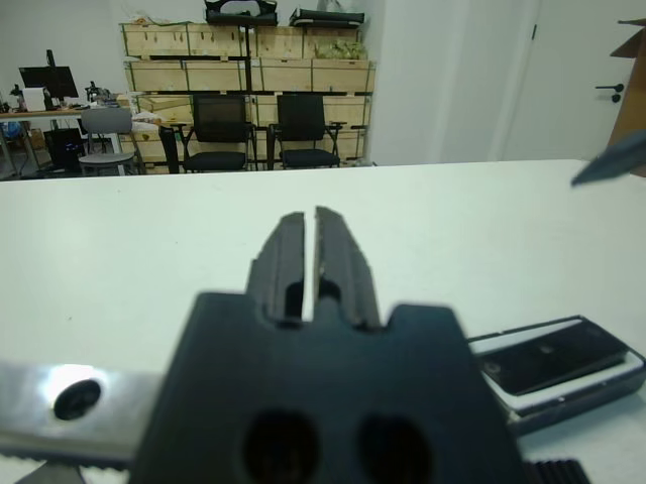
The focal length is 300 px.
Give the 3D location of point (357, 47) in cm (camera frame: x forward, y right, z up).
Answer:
(255.9, 45.1, 168.5)

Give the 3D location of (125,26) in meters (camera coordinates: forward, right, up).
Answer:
(2.390, -1.464, 1.769)

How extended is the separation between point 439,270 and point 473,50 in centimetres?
292.7

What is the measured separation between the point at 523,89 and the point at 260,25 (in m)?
2.299

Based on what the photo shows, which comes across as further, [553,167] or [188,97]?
[188,97]

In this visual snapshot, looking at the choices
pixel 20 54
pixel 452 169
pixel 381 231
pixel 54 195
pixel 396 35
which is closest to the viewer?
pixel 381 231

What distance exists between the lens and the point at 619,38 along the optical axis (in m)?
1.786

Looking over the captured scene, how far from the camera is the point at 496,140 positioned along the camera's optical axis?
270.5 centimetres

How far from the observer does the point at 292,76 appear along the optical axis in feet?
8.137

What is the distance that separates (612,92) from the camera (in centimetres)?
188.0

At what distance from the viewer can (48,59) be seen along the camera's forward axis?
2.794 m

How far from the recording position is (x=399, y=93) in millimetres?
2490

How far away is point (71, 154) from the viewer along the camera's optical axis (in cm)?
308.3

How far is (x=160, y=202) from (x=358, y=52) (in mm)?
2718

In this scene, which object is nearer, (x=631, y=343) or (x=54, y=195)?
(x=631, y=343)

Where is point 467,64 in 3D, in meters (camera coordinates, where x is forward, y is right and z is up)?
(2.438, 1.338, 1.480)

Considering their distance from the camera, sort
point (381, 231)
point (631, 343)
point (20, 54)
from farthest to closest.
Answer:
point (20, 54) → point (381, 231) → point (631, 343)

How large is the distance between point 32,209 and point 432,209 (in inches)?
22.79

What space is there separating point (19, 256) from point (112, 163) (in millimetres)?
2240

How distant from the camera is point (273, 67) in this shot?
244.9 cm

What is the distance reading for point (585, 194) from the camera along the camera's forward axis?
1.685 feet

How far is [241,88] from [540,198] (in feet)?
8.599

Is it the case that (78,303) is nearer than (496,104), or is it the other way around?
(78,303)
